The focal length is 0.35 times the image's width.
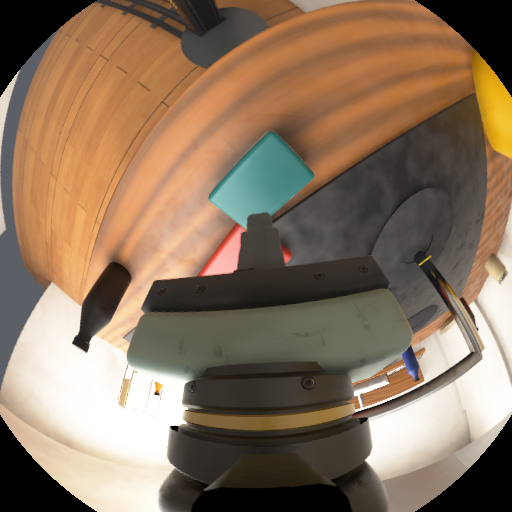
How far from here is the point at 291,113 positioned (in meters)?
0.17

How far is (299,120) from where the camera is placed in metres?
0.17

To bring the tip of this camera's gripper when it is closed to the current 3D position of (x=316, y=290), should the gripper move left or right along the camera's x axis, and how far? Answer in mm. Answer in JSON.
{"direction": "right", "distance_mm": 19}

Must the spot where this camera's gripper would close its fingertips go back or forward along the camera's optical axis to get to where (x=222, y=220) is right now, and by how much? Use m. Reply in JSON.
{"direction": "forward", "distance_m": 0.103}

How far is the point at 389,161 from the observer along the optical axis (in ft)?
0.61

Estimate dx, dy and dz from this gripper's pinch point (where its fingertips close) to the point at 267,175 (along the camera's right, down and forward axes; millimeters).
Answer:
(8, -53, 12)

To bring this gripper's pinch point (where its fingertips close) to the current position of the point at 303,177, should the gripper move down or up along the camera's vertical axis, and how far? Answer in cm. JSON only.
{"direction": "up", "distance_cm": 5.2}

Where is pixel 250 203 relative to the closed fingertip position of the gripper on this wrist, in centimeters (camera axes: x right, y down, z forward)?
(-1.0, -2.8, 3.2)

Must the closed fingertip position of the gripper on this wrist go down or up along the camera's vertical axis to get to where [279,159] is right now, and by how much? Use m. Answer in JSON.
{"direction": "up", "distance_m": 0.066}

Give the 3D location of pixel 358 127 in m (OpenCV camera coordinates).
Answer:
(0.136, -0.171, 0.171)

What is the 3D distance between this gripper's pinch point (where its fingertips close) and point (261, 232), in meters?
0.04

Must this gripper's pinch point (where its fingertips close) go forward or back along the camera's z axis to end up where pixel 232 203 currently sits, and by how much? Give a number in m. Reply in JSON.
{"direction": "forward", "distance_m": 0.031}

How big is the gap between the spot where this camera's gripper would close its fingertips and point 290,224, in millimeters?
108

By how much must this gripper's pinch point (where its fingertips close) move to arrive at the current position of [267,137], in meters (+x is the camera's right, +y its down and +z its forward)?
(0.007, -0.084, -0.013)

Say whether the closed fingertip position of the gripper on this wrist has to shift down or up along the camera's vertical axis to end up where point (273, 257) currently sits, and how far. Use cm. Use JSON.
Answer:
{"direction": "down", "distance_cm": 3.1}

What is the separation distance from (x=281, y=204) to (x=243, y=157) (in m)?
0.07

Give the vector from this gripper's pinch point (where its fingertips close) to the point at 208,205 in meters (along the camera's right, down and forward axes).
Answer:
(-0.072, -0.043, 0.087)

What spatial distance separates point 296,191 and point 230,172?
0.07m

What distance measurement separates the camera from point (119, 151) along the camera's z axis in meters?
0.87

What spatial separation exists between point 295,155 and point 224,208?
9.6 centimetres
